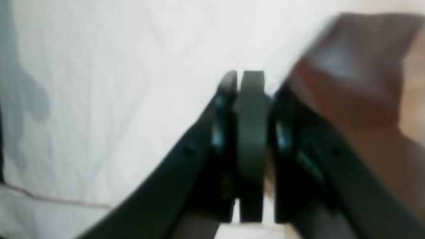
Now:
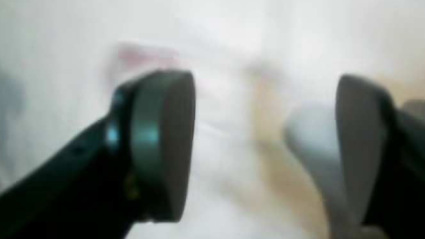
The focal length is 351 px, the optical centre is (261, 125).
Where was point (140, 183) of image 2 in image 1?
on the gripper
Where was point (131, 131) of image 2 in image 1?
on the gripper
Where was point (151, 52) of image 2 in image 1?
hidden
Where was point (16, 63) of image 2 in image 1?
[42, 69]
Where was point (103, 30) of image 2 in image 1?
[151, 78]
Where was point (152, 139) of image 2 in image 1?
moved
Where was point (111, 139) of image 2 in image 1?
on the gripper
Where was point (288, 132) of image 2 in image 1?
out of view
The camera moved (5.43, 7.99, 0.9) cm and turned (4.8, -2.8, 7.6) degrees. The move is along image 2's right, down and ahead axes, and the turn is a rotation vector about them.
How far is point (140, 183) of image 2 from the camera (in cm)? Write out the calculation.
In image 1: it moves with the camera, so can't triangulate
Depth by eye ≈ 8.6 cm
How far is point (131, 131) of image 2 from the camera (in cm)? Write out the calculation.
In image 1: it moves with the camera, so can't triangulate
Depth by eye ≈ 8.2 cm
